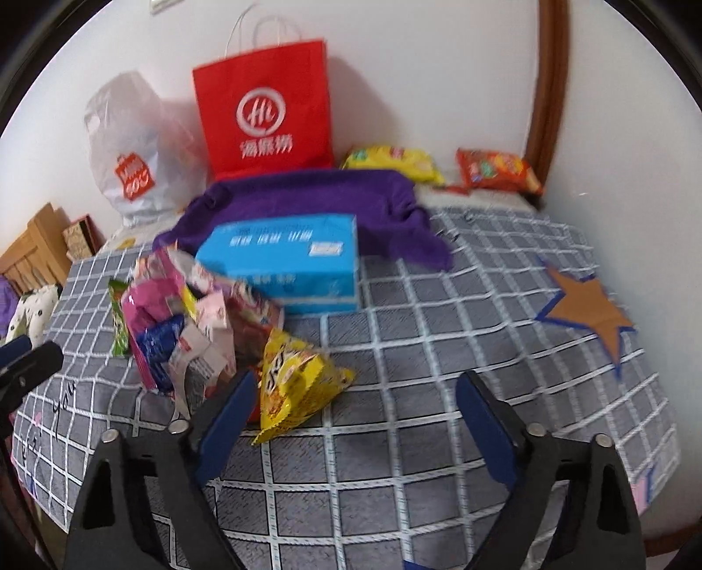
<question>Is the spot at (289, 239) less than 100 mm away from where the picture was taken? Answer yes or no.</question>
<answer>No.</answer>
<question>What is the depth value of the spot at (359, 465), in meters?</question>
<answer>Approx. 0.150 m.</answer>
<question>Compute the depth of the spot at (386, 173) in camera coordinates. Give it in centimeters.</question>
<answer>Approx. 41.5 cm.</answer>
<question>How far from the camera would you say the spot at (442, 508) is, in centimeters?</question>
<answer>Approx. 12.9 cm.</answer>
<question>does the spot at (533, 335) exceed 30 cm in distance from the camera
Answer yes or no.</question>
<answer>No.</answer>
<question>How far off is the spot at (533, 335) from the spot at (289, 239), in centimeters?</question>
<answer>Approx. 24.2 cm.</answer>
